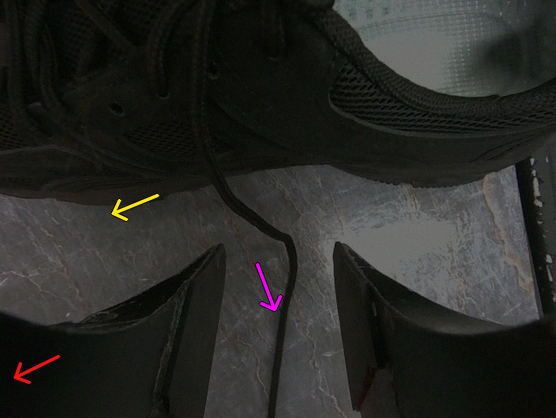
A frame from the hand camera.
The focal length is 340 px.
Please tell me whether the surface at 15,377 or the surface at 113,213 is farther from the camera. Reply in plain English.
For the surface at 15,377 versus the surface at 113,213, the deeper object is the surface at 113,213.
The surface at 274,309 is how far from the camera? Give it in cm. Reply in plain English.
Along the camera's viewing axis, the surface at 274,309 is 18.3 cm out.
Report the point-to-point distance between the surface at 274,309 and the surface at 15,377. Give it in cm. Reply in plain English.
The segment joining the surface at 274,309 and the surface at 15,377 has a length of 15.2 cm.
